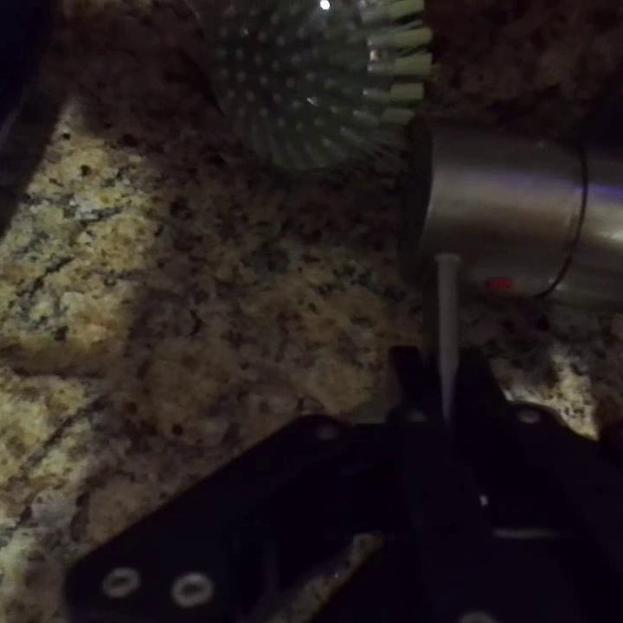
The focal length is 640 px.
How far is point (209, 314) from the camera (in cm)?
20.8
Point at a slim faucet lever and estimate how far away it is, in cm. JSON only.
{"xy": [448, 316], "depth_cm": 15.7}
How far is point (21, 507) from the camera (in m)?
0.172
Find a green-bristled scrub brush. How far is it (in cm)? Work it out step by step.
Position in the image: (308, 95)
Edge pixels: (215, 86), (423, 86)
Span in pixels = 423 - 215 = 208 px
Physical span ≈ 6.2 cm
Distance from the camera = focal length · physical span / span in pixels = 640 · 6.2 / 208 = 19.1 cm
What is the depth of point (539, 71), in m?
0.212
